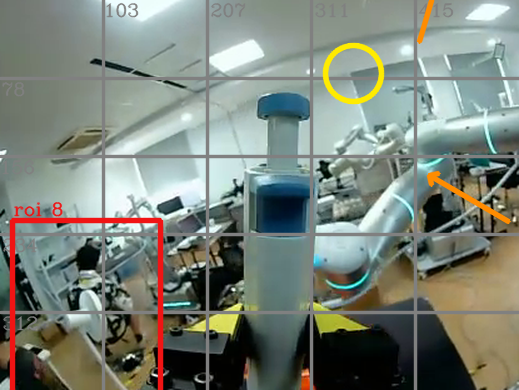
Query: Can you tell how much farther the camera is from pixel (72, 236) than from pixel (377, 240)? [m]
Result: 3.43 meters farther.
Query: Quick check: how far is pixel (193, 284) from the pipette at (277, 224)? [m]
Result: Around 2.88 meters.
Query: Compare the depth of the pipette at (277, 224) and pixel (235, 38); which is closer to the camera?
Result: Pretty sure it's the pipette at (277, 224).
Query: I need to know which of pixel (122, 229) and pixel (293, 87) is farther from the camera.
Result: My answer is pixel (293, 87).
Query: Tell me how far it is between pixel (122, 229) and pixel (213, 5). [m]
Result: Approximately 2.39 meters.
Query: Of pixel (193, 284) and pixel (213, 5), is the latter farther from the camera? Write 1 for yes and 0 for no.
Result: 0
